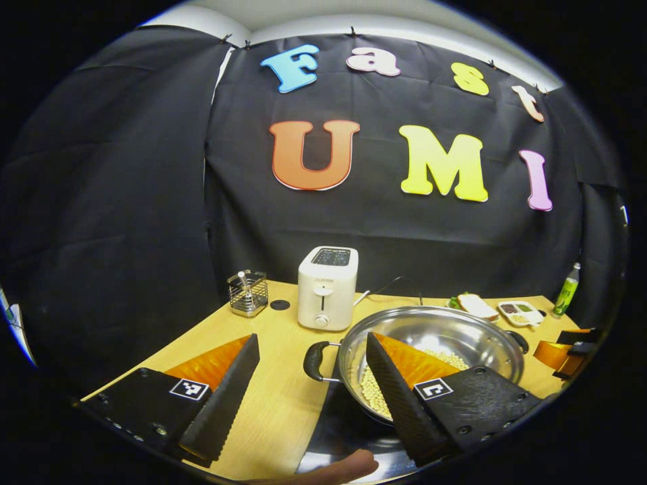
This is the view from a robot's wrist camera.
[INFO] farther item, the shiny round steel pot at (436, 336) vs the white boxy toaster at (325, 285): The white boxy toaster
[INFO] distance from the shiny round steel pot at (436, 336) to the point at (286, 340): 10.8 inches
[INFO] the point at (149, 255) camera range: 19.7 inches
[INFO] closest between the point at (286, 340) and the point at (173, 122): The point at (286, 340)
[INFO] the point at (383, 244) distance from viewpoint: 27.8 inches
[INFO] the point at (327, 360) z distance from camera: 12.1 inches
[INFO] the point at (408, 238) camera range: 27.1 inches
